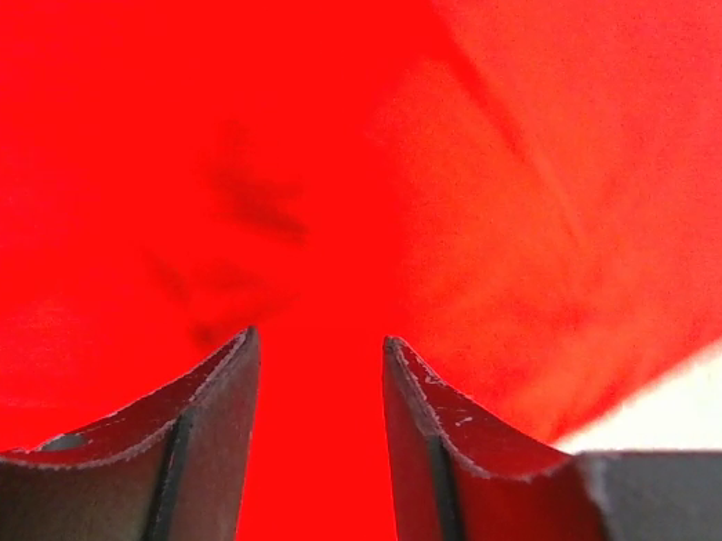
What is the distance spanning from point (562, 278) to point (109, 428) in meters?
0.225

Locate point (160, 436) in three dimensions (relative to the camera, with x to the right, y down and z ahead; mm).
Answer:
(-29, 24, 77)

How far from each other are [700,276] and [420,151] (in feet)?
0.639

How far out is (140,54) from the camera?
16.6cm

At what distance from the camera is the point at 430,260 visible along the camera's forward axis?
22.6 cm

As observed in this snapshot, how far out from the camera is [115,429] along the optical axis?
7.9 cm

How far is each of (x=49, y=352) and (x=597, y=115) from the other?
9.73 inches

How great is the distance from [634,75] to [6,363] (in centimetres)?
28.8

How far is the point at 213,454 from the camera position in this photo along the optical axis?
0.324 feet

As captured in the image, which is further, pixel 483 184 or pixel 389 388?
pixel 483 184

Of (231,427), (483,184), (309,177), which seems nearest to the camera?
(231,427)

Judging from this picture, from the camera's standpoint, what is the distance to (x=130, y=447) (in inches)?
2.73

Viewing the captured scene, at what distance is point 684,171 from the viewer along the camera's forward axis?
11.33 inches

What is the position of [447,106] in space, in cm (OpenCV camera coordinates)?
(3.5, -6.6, 21.9)

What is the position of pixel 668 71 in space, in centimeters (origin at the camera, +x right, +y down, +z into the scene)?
(15.2, -9.9, 27.2)

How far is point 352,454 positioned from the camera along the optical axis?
0.222 m

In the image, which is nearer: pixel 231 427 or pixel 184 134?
pixel 231 427

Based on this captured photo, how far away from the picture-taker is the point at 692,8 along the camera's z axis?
0.273m

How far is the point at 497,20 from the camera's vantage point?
22.4 cm

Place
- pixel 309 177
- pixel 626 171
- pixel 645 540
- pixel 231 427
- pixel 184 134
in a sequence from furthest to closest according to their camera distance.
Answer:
1. pixel 626 171
2. pixel 309 177
3. pixel 184 134
4. pixel 231 427
5. pixel 645 540

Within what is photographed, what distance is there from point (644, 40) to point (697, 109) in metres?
0.053

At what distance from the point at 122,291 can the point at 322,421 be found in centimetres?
9.2

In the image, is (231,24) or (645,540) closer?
(645,540)
